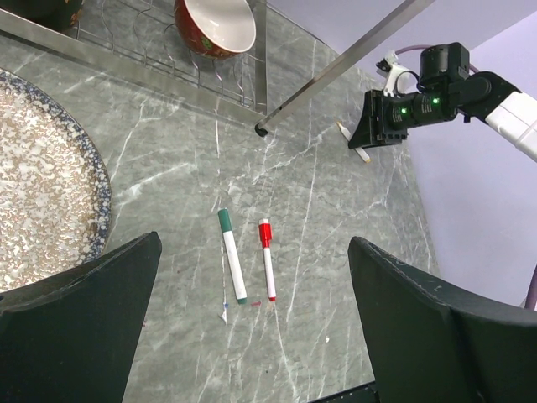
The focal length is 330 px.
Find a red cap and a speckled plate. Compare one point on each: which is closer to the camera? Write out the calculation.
Red cap: pixel (265, 231), depth ≈ 46.3 cm
Speckled plate: pixel (54, 182), depth ≈ 31.7 cm
Depths: 31.7 < 46.3
Closer: speckled plate
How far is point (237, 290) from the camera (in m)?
0.409
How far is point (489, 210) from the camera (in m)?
0.761
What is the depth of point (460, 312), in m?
0.066
